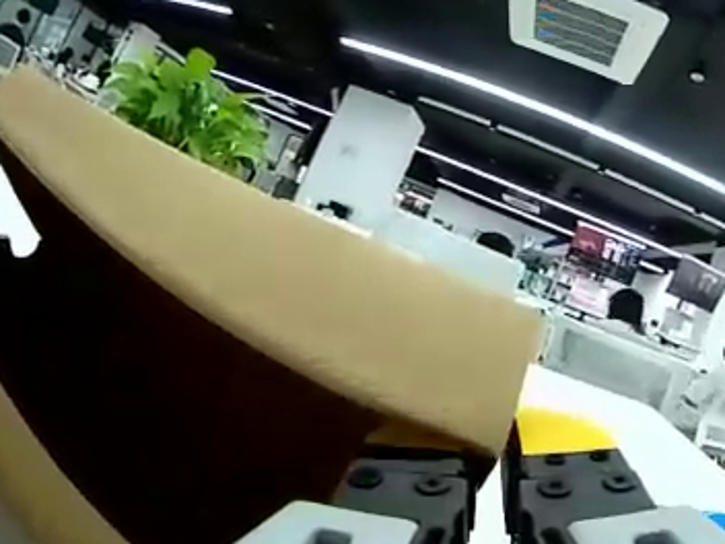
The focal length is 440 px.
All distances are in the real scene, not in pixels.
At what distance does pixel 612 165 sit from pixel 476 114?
5.094ft

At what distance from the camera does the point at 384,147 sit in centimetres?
470.0

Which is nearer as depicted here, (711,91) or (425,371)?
(425,371)

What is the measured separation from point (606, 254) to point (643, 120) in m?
1.224

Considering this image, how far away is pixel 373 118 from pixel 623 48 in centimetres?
305.8

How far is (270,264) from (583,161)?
14.965 feet

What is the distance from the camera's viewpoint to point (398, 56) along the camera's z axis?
3.885 m

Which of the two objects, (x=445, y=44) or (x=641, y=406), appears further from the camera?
(x=445, y=44)

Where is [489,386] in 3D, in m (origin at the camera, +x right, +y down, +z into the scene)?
(0.026, 0.025, 0.088)

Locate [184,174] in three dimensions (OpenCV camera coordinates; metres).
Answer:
(-0.057, -0.028, 0.126)

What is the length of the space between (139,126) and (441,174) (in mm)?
4211

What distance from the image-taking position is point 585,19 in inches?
76.67

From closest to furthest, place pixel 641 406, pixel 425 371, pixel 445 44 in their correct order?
pixel 425 371, pixel 641 406, pixel 445 44

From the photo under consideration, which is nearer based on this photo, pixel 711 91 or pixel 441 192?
pixel 711 91

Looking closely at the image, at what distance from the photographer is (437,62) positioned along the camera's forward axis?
3.730 metres

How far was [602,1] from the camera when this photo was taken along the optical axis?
1.711 metres

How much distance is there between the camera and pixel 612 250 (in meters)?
3.136

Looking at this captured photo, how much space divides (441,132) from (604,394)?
401.0cm

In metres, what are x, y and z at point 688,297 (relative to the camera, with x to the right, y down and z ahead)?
(2.644, 0.311, 2.848)

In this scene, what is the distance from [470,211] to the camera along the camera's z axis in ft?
15.031

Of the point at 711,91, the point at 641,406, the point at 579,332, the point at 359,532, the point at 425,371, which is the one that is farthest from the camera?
the point at 711,91

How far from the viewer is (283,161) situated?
198.39 inches

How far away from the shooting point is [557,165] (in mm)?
4077
